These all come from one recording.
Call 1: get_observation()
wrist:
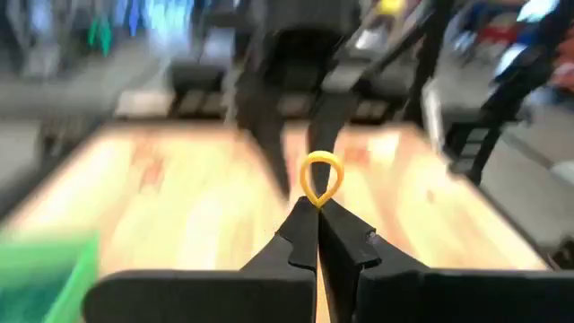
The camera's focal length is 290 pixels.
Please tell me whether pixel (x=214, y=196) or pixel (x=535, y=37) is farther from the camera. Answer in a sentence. Pixel (x=535, y=37) is further.
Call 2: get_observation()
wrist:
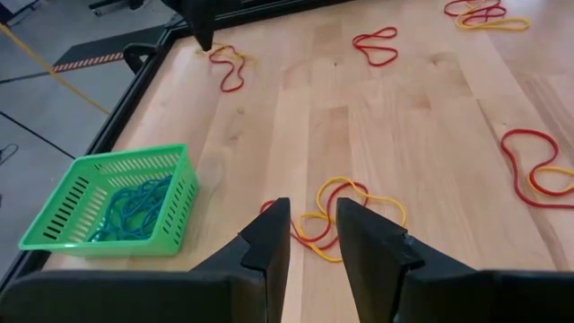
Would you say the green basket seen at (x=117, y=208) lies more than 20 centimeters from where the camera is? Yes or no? yes
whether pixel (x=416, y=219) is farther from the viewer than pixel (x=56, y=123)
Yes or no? no
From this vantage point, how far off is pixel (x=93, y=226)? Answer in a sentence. Its depth is about 33.8 centimeters.
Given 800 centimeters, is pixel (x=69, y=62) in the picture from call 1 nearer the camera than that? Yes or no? yes
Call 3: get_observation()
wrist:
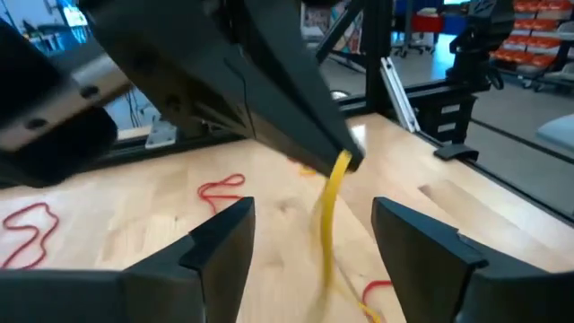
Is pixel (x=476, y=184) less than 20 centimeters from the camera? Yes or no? no
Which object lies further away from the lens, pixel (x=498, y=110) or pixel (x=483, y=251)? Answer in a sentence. Pixel (x=498, y=110) is the more distant one.
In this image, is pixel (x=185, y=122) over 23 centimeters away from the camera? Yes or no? no
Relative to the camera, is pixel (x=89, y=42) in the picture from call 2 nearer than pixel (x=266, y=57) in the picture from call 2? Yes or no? no
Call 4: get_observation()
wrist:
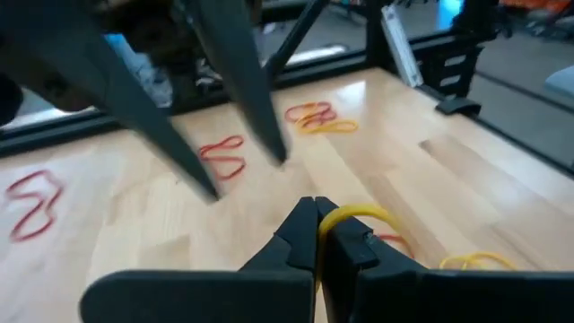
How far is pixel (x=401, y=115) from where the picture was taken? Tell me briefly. About 41.5 centimeters from the camera.
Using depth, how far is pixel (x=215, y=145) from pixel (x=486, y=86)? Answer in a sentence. I get 234.7 centimeters.
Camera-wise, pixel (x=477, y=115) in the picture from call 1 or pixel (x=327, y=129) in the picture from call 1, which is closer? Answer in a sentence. Pixel (x=327, y=129) in the picture from call 1 is the nearer one.
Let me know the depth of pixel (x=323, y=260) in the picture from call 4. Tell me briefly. Maybe 8.9 centimeters.
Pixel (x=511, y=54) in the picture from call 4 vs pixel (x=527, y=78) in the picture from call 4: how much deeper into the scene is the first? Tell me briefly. Around 38.0 centimeters, I think.
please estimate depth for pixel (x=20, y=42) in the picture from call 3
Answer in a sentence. It's about 9.0 centimeters away.
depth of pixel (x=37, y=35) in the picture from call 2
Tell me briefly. Looks like 369.1 centimeters.
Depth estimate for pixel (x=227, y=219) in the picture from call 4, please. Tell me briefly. Somewhere near 29.8 centimeters.
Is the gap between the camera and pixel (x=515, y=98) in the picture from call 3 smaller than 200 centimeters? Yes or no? no
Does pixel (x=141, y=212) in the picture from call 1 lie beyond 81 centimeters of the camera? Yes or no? no
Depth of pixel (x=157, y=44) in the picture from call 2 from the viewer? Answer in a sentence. The depth is 56.7 centimeters.
